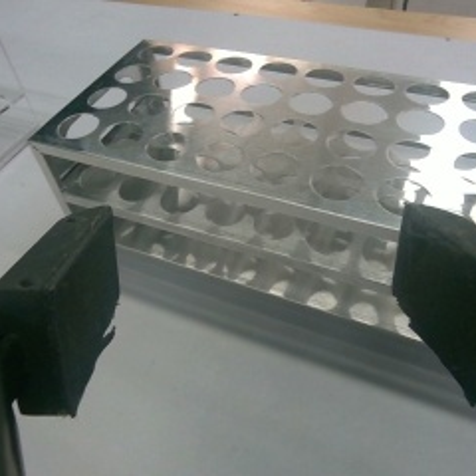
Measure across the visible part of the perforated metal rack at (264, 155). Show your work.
True span ≈ 11.4 cm
Edge pixels: (326, 308), (360, 69)
Apparent span = √((360 - 326)² + (308 - 69)²) = 241 px
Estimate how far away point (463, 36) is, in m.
0.412
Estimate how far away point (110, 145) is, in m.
0.181
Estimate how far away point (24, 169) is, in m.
0.294
